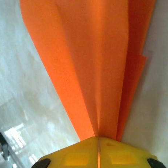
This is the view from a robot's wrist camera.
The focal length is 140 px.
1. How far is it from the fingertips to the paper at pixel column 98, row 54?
About 58 mm.
